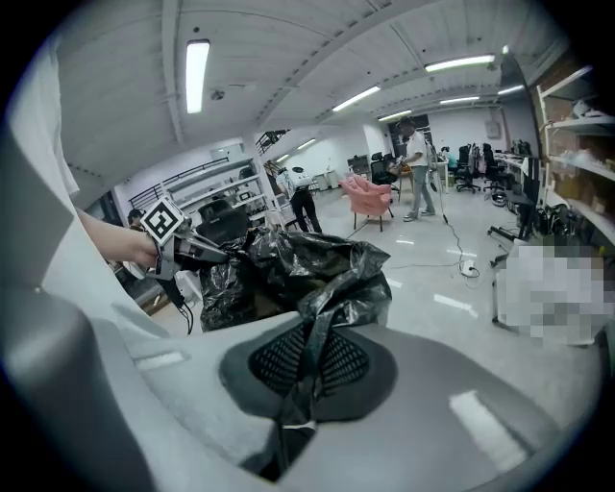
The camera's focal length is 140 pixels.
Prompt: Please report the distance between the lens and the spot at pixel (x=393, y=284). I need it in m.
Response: approximately 1.20 m

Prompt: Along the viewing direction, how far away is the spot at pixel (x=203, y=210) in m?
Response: approximately 1.16 m

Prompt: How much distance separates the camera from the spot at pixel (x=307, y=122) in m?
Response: approximately 3.73 m

